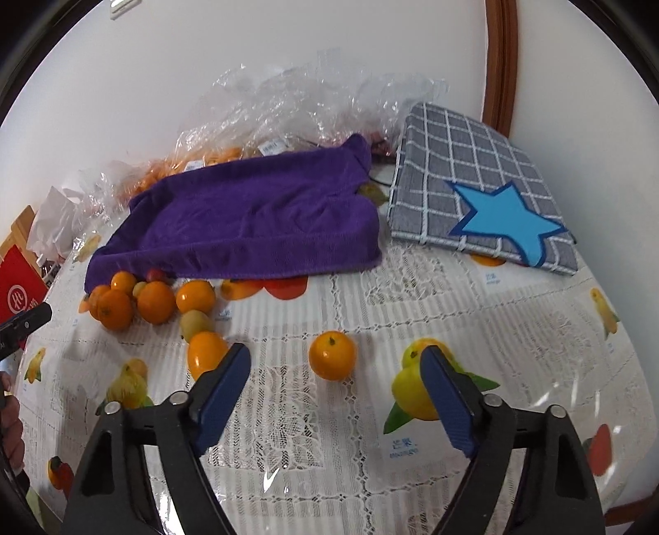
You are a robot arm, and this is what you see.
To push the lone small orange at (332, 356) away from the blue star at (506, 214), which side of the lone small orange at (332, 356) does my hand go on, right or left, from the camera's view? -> right
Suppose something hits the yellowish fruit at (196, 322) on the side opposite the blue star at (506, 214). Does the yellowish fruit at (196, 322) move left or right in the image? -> right
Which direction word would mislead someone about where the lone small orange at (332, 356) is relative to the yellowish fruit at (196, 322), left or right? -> left
